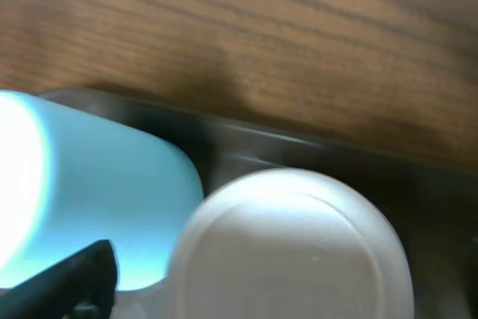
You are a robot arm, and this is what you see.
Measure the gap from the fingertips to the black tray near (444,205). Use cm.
9.1 centimetres from the fingertips.

